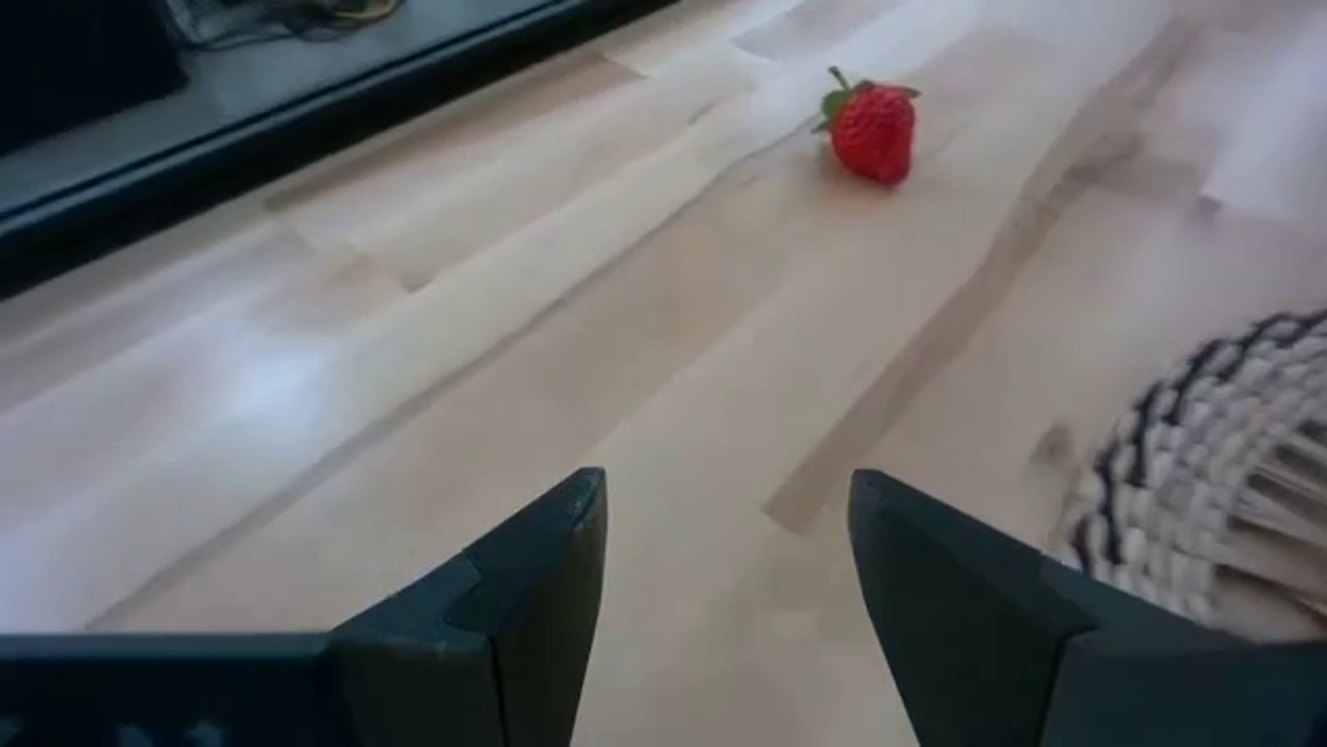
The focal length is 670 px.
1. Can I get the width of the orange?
I can't answer that: there isn't an orange in the photo.
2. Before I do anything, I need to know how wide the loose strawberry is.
3.3 cm
